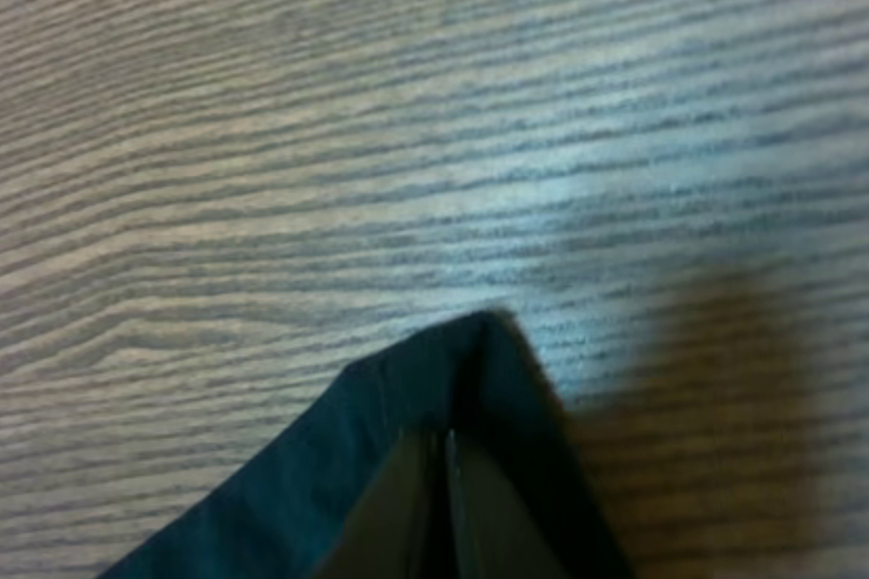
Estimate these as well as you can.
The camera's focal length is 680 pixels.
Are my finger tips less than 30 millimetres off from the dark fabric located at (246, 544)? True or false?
false
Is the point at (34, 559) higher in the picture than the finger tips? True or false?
false
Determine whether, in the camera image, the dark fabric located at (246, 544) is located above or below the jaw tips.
below
